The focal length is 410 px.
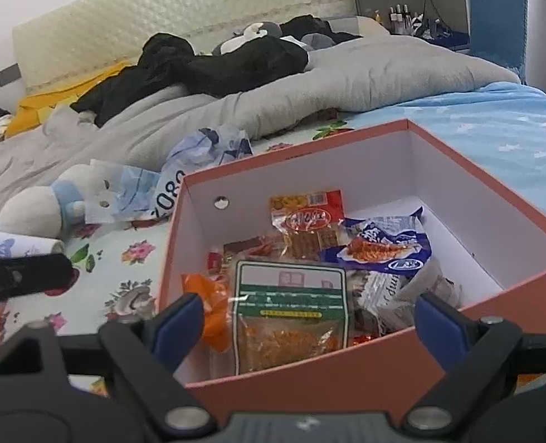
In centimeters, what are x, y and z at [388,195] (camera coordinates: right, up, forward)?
(15.5, 3.5, 54.4)

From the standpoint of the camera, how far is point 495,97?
75.0cm

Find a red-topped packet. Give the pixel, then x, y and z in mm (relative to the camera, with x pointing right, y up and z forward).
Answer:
[306,218], at (42, 3, 520)

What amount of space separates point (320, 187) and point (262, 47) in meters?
0.657

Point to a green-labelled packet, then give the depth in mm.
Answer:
(289, 319), 334 mm

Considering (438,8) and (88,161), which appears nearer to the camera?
(88,161)

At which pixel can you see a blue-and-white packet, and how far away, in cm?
[384, 249], 39.4 cm

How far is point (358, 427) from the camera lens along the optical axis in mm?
55

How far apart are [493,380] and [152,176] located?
2.338 feet

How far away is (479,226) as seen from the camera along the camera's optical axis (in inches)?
14.76

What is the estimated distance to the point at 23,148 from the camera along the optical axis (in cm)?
115.8

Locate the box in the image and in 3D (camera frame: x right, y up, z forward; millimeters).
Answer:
[498, 302], at (131, -49, 213)

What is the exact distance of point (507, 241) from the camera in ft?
1.063

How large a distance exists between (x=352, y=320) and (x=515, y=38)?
1.617 m

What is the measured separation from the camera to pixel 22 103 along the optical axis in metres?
1.775

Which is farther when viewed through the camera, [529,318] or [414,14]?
[414,14]

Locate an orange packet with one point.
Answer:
(206, 296)

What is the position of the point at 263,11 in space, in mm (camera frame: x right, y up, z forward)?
(-64, 1029, 1850)

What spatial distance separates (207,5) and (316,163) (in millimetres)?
1665

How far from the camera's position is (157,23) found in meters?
1.811

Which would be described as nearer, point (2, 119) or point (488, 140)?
point (488, 140)

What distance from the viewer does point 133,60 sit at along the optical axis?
6.094ft
